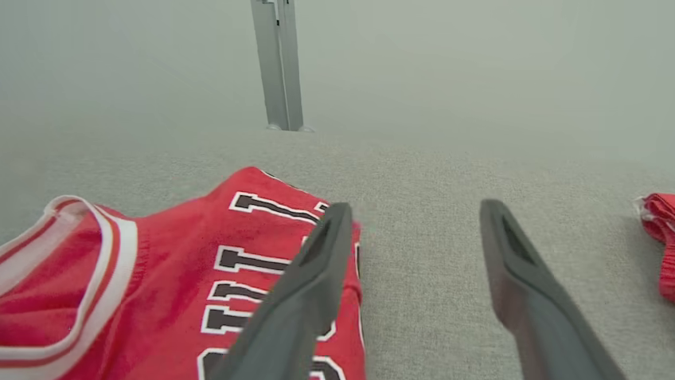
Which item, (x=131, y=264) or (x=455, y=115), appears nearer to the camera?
(x=131, y=264)

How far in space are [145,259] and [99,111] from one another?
0.81 m

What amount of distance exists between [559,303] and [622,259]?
0.882 ft

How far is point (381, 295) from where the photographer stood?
253 mm

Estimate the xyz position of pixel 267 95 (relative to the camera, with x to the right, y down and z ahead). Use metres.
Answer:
(-0.135, -0.183, 0.787)

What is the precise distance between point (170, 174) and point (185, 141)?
75mm

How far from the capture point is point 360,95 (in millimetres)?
738

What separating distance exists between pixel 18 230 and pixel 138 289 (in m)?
0.19

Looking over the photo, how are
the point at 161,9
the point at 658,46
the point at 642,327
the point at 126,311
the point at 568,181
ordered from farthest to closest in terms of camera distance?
the point at 161,9 → the point at 658,46 → the point at 568,181 → the point at 642,327 → the point at 126,311

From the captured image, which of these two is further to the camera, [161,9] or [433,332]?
[161,9]

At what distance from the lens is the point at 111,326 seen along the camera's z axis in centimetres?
19.1

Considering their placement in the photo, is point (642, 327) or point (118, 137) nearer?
point (642, 327)

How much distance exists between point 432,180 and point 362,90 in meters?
0.40

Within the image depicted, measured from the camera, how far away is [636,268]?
0.864 ft

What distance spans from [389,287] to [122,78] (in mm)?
784

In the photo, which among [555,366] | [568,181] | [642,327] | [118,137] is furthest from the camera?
[118,137]

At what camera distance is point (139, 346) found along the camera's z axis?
190 millimetres

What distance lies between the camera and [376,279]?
26.5cm

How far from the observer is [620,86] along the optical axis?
617mm

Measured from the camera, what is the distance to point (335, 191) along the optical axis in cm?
35.5

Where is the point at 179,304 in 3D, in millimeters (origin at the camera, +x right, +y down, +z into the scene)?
(-76, 56, 204)

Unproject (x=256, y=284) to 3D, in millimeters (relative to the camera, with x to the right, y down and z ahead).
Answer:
(-40, 48, 208)

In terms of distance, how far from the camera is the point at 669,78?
59.2cm
